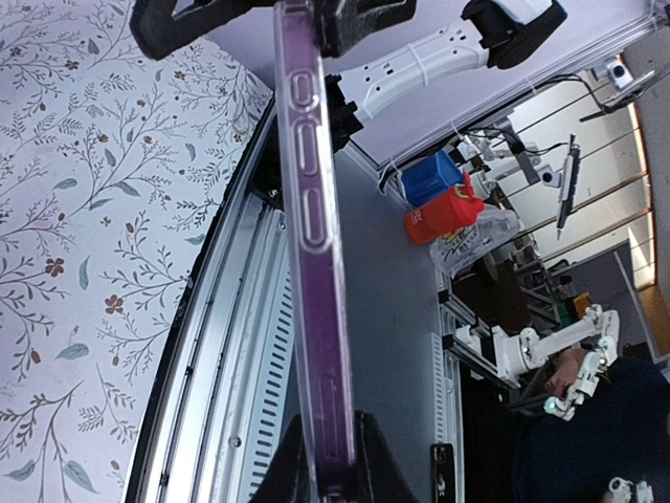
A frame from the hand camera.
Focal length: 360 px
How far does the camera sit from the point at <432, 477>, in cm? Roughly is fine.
48
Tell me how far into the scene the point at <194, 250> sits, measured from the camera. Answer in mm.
357
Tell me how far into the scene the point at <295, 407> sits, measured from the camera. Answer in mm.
369
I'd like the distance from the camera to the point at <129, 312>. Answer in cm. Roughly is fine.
28
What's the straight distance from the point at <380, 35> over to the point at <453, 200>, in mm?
354
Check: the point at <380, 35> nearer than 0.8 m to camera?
Yes
